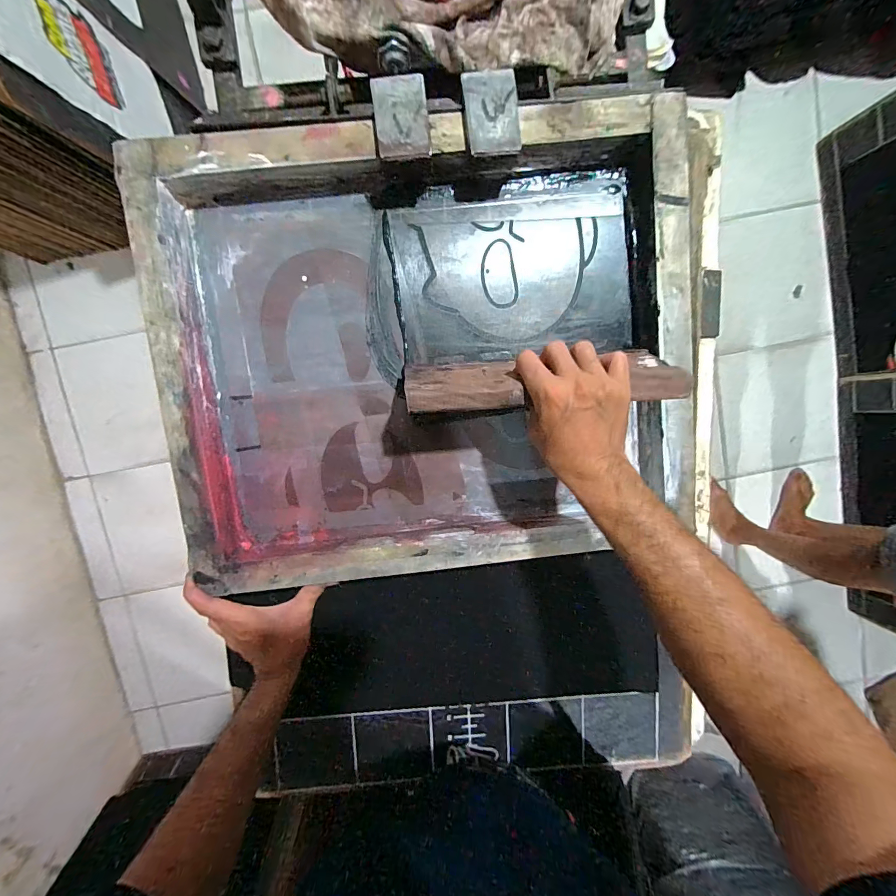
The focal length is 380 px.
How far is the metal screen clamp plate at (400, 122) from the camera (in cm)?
37.1
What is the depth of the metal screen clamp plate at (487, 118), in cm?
37.6
